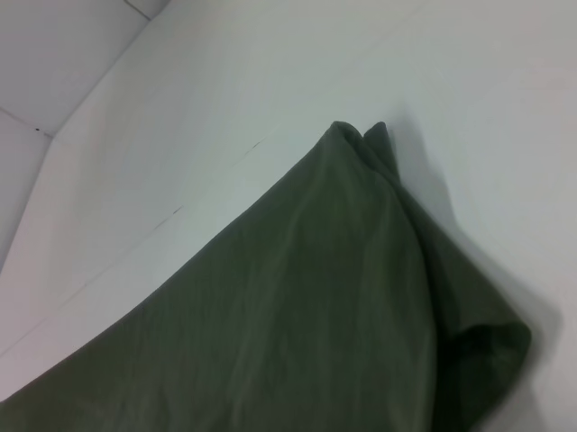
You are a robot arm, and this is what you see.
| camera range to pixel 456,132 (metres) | 0.30 |
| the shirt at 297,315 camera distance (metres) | 0.32 |
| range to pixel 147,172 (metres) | 0.66 |
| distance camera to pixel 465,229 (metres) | 0.27 |
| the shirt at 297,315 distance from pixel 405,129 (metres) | 0.13 |
